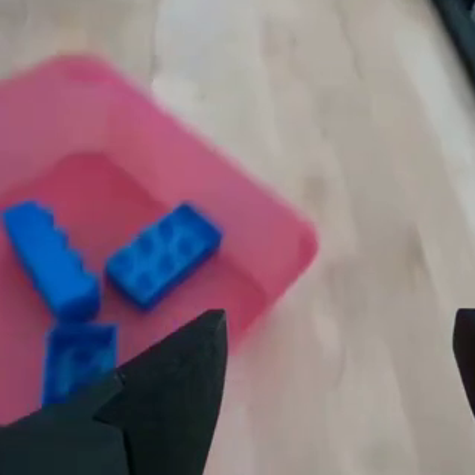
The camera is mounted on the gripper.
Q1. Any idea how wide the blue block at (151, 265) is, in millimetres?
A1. 36 millimetres

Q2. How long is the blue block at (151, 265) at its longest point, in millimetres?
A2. 62 millimetres

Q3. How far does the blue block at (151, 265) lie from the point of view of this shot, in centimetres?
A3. 26.4 centimetres

